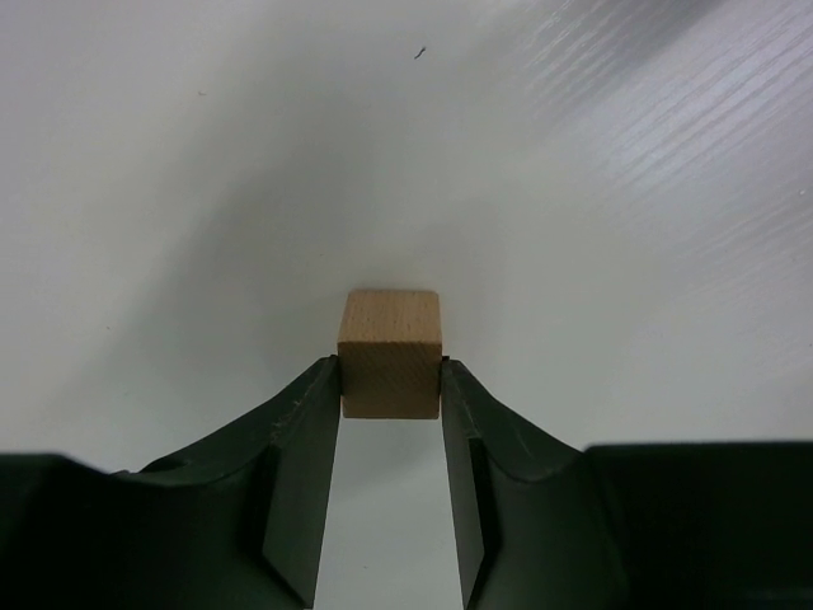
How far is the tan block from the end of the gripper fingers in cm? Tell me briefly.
1.3 centimetres away.
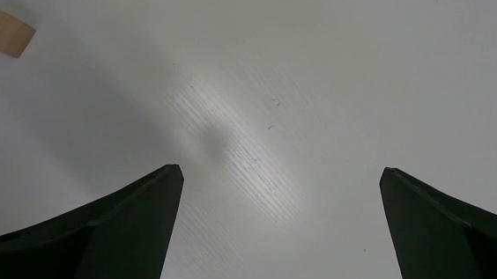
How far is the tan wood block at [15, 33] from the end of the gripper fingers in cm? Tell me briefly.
26.8 centimetres away.
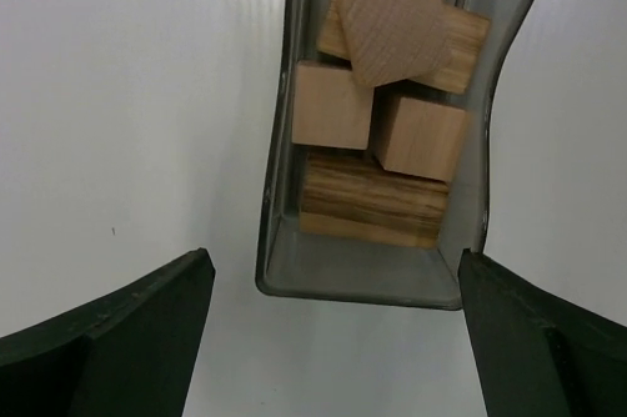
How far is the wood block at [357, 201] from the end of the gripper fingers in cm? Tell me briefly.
5.9 centimetres away.
